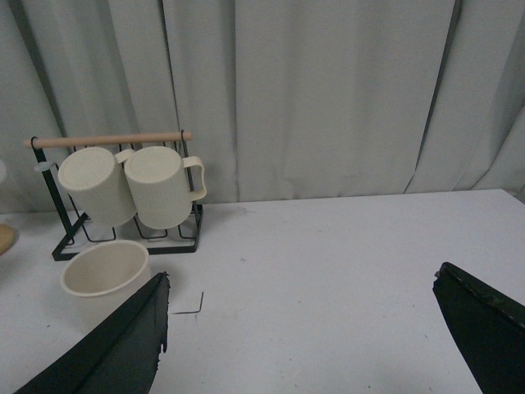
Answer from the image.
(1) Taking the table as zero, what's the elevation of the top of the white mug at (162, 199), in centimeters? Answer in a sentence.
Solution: It reaches 17.1 cm.
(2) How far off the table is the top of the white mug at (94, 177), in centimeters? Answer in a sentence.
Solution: Its top is 17.4 cm up.
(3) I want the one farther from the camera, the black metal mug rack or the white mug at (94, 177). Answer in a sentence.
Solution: It's the black metal mug rack.
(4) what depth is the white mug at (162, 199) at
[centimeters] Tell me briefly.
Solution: 44.3 cm from the camera.
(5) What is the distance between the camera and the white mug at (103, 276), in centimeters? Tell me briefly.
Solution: Roughly 41.5 cm.
